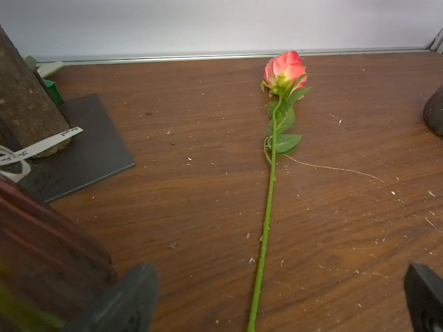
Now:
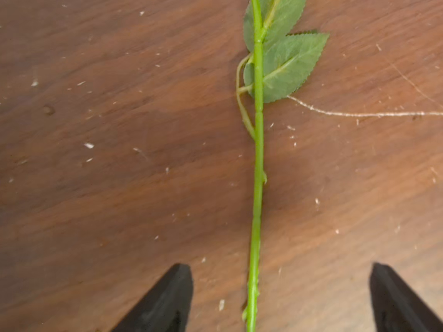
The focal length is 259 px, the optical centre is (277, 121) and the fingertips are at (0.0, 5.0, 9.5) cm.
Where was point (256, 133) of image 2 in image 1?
[272, 162]
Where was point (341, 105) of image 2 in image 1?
[308, 161]
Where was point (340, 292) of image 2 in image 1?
[310, 236]
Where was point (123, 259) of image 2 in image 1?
[197, 208]
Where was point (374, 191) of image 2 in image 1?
[324, 195]
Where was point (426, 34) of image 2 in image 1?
[341, 143]
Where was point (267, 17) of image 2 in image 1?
[279, 124]
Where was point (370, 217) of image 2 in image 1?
[323, 205]
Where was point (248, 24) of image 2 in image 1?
[270, 126]
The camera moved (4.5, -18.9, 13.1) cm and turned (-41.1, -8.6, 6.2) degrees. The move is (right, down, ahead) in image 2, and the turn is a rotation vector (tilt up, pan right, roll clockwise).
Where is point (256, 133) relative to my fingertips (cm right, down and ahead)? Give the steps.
In image 1: (272, 162)
Lens distortion: small
Corrected for the turn = (272, 162) rotated by (41.1, 8.6, -6.2) degrees = (309, -44)
Disparity in y = -44 − 133 = -177 px
Pixels from centre = -44 − 121 = -165 px
Depth = (focal length × move down − pixels from centre × move ahead) / disparity = (259 × (-18.9) − (-165) × 13.1) / (-177) = (-4895.1 − (-2161.5)) / (-177) = -2733.6 / (-177) = 15.4 cm
Right of the camera = (x − centre x) × depth / focal length = (256 − 277) × 15.4 / 259 = -1.2 cm
Down from the camera = (y − centre y) × depth / focal length = (133 − 121) × 15.4 / 259 = 0.7 cm
From the fingertips = (right, down, depth) − fingertips = (-1.2, 0.7, 15.4) − (0.0, 5.0, 9.5) = (-1.2, -4.3, 5.9) cm
Would the fingertips close on that exact spot? no
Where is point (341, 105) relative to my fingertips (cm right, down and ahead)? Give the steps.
In image 1: (308, 161)
Lens distortion: small
Corrected for the turn = (308, 161) rotated by (41.1, 8.6, -6.2) degrees = (353, -53)
Disparity in y = -53 − 105 = -158 px
Pixels from centre = -53 − 121 = -174 px
Depth = (focal length × move down − pixels from centre × move ahead) / disparity = (259 × (-18.9) − (-174) × 13.1) / (-158) = (-4895.1 − (-2279.4)) / (-158) = -2615.7 / (-158) = 16.6 cm
Right of the camera = (x − centre x) × depth / focal length = (341 − 277) × 16.6 / 259 = 4.1 cm
Down from the camera = (y − centre y) × depth / focal length = (105 − 121) × 16.6 / 259 = -1.0 cm
From the fingertips = (right, down, depth) − fingertips = (4.1, -1.0, 16.6) − (0.0, 5.0, 9.5) = (4.1, -6.0, 7.1) cm
Would the fingertips close on that exact spot? no
